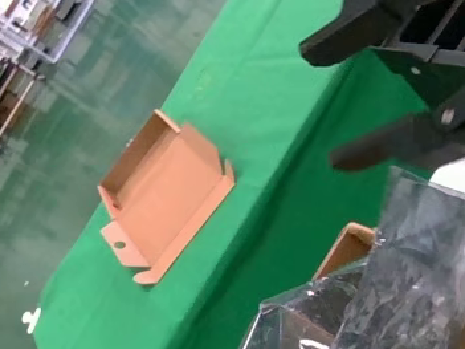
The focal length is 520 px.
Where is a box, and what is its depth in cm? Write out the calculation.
Location: (168, 182)
Opposite edges: (114, 249), (204, 136)
Size in pixels = √((204 - 114)² + (249 - 136)²) = 144 px
True size ≈ 29.5 cm
Depth = focal length · true size / size in pixels = 520 · 29.5 / 144 = 106.5 cm
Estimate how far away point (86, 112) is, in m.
5.021
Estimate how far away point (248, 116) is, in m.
1.015
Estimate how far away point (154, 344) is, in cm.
89.7
